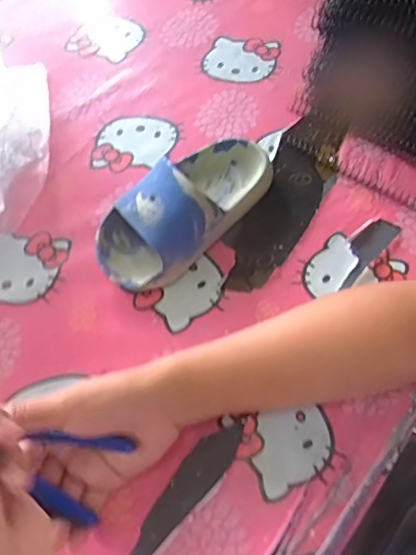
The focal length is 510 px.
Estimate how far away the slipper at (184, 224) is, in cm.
43.9
